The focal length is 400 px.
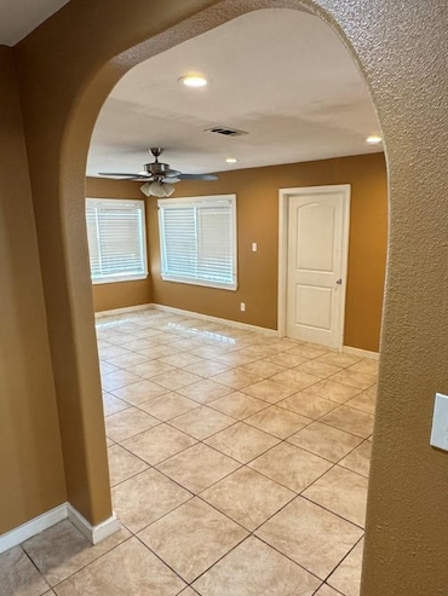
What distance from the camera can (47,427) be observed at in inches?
79.9

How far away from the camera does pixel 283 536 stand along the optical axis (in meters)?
2.01

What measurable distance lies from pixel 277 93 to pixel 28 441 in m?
2.30

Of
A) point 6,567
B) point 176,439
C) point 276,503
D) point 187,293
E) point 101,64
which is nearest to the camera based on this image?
point 101,64

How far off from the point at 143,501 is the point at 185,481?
29 cm

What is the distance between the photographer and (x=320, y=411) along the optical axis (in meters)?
3.39

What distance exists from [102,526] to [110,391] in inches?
78.1

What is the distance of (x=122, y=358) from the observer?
4826mm

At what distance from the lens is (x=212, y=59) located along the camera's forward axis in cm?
185

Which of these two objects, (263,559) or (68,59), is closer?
(68,59)

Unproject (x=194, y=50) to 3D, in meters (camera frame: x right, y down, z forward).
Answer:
(-0.13, -1.05, 1.75)

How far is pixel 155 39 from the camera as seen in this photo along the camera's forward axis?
47.4 inches

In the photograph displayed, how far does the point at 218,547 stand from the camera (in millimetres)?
1939

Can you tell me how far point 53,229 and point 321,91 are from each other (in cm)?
162

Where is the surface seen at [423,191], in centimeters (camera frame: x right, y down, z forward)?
(36, -19, 72)

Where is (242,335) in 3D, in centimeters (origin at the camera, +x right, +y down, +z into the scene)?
(27, 57, 570)

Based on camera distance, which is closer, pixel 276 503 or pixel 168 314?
pixel 276 503

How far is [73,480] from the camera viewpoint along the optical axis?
207cm

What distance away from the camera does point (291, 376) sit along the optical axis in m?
4.18

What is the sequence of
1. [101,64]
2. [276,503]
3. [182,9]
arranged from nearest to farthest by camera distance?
[182,9] < [101,64] < [276,503]

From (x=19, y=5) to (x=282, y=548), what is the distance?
8.36 feet

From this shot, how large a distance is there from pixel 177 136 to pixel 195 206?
9.32ft
